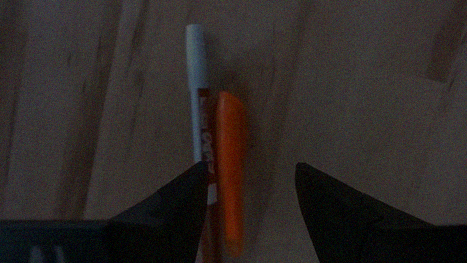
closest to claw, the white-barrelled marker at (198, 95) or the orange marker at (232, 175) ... the orange marker
